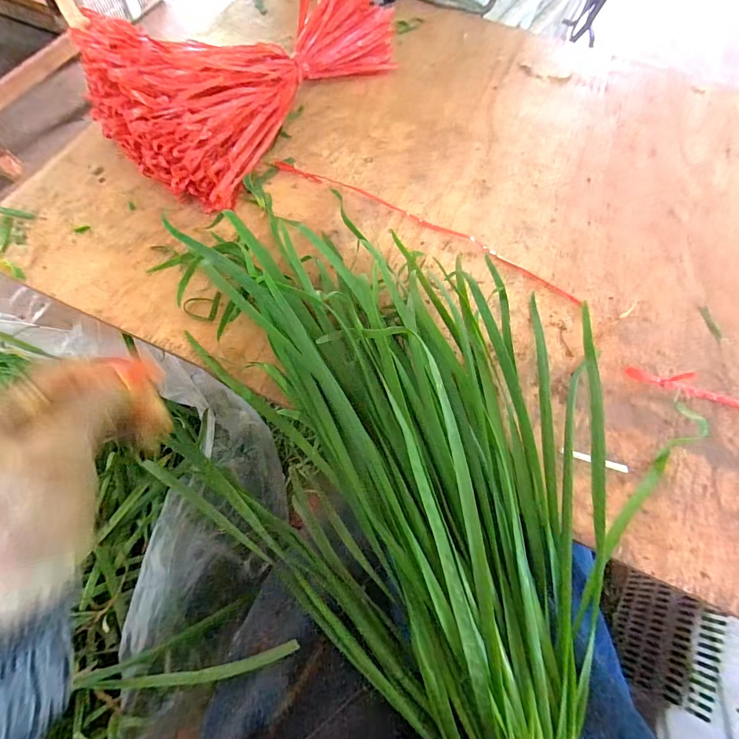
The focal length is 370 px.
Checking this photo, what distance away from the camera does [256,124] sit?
0.38 metres

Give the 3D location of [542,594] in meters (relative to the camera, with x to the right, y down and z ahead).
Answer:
(0.119, 0.155, 0.258)

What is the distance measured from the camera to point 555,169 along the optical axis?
0.41m

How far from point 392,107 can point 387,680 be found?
1.819 ft

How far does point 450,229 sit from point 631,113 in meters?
0.29

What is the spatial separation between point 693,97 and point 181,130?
0.60m

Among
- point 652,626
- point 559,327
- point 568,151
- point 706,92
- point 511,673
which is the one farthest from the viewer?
point 652,626

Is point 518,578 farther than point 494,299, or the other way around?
point 494,299

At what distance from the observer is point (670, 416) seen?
30.4 cm

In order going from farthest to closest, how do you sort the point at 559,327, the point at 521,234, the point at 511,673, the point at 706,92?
the point at 706,92 > the point at 521,234 > the point at 559,327 > the point at 511,673

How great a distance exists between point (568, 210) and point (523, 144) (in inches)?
4.03

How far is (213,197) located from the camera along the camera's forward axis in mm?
356

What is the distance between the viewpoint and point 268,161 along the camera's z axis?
397 mm

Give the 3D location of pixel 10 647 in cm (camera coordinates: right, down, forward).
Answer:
(-15.2, 11.8, 15.8)

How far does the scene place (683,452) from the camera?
11.62 inches

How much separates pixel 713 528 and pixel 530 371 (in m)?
0.17

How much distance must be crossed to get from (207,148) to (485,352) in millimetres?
315

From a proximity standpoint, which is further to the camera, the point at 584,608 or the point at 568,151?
the point at 568,151

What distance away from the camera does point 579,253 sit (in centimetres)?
36.7

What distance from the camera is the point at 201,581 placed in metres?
0.38

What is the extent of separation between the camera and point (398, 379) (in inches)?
10.95

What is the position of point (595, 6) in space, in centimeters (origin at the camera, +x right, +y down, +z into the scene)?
(73.0, -117.2, 120.6)

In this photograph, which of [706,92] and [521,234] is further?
[706,92]
